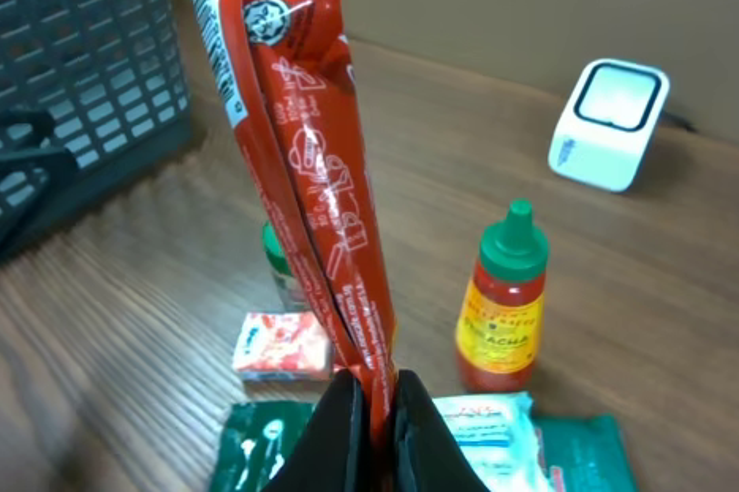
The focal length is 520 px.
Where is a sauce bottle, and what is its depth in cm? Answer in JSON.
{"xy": [504, 299], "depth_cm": 31.7}
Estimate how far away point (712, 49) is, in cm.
54.8
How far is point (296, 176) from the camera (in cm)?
7.7
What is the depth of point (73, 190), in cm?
56.7
